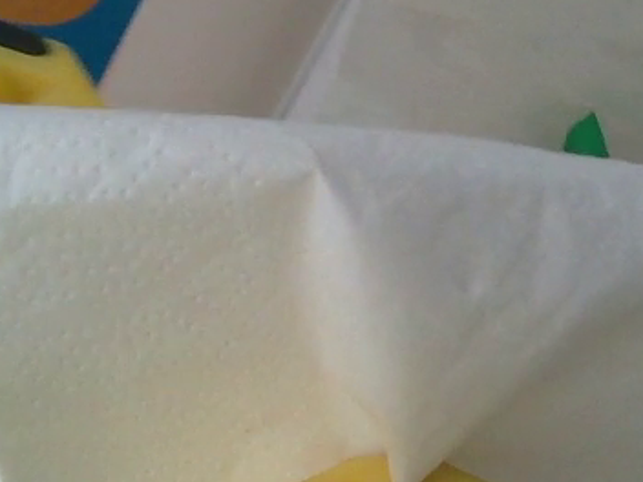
[request] Find the depth of the point at (583, 221).
[reply] 0.083 metres
[request] Would you say the point at (189, 340) sits under 0.05 metres away from the camera? Write 1 for yes and 0 for no.
[reply] 0
[request] How far away from the viewer does the point at (26, 293) sit?
[reply] 0.087 metres
[request] What is the distance between the camera and the point at (183, 375)?
[reply] 0.091 metres
